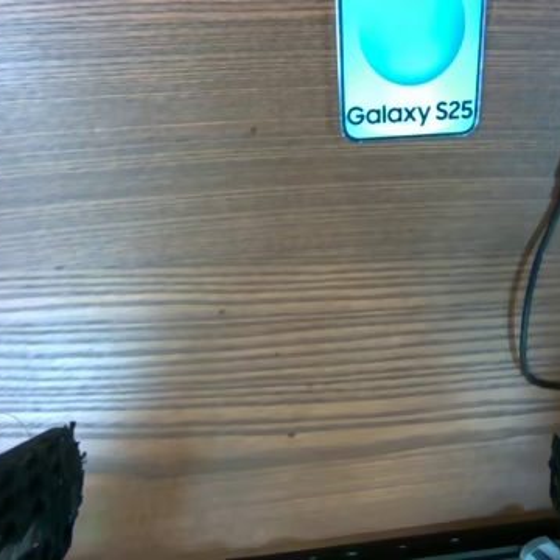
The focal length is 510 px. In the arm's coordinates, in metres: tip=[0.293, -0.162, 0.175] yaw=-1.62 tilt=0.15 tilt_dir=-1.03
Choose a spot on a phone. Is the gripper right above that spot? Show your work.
Phone: at (409, 41)
Where the gripper would land: (280, 216)
Offset right in the image ≈ 0.062 m
Offset up in the image ≈ 0.086 m
Image right, in the arm's axes = (cos(yaw), sin(yaw)) = (cos(-1.62), sin(-1.62)) = (-0.049, -0.999)
Image up, in the arm's axes = (-sin(yaw), cos(yaw)) = (0.999, -0.049)
Move = offset right × image right + offset up × image up = 0.062 × (-0.049, -0.999) + 0.086 × (0.999, -0.049) = (0.083, -0.066) m
Goal = tip + move = (0.293, -0.162) + (0.083, -0.066) = (0.376, -0.228) m
Distance to move = √(0.083² + (-0.066)²) = 0.106 m
Lined up (within 0.02 m)? 0.106 ≥ 0.02, so no
